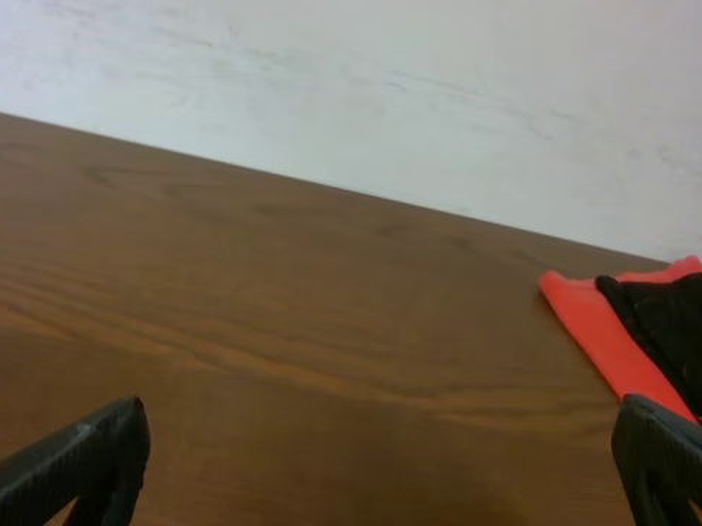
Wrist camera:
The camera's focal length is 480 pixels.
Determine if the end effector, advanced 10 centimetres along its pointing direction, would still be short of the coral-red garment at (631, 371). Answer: Yes
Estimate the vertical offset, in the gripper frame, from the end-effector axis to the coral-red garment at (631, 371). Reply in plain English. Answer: The TCP, moving up or down in gripper coordinates to center on the coral-red garment at (631, 371), needs to go 18.2 centimetres down.
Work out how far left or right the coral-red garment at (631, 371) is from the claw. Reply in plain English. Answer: The left/right gap between the gripper fingers and the coral-red garment at (631, 371) measures 21.4 centimetres right.
